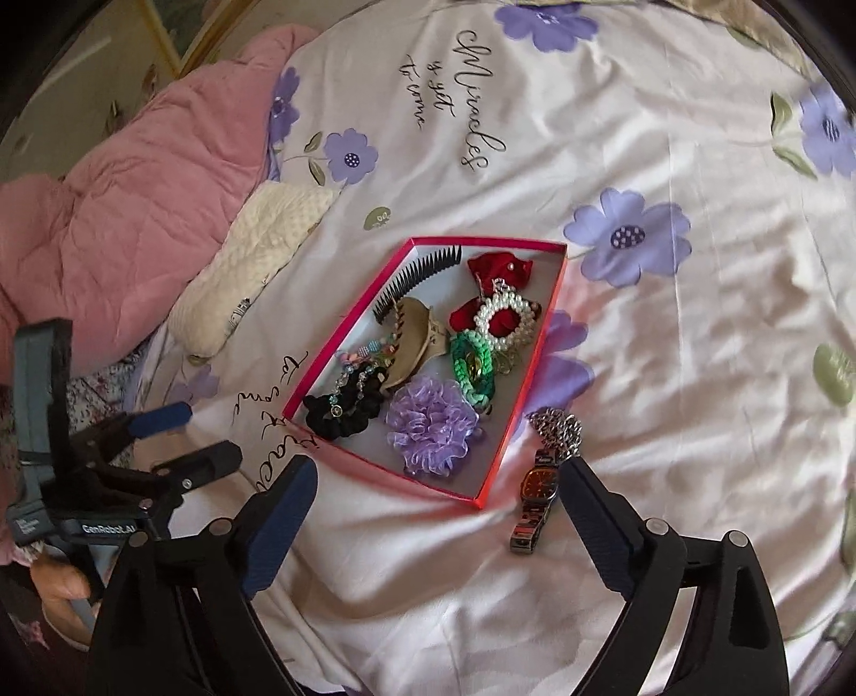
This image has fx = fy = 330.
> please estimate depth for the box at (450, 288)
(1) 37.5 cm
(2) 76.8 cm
(1) 37.5 cm
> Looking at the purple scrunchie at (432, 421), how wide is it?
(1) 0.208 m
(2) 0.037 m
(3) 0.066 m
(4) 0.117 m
(3) 0.066 m
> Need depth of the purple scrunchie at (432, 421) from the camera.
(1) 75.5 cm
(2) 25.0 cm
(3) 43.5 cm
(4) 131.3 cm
(2) 25.0 cm
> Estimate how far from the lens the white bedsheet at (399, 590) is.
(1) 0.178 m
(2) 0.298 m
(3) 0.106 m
(1) 0.178 m
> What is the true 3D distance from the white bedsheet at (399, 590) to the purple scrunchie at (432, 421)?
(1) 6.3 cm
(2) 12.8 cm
(2) 12.8 cm
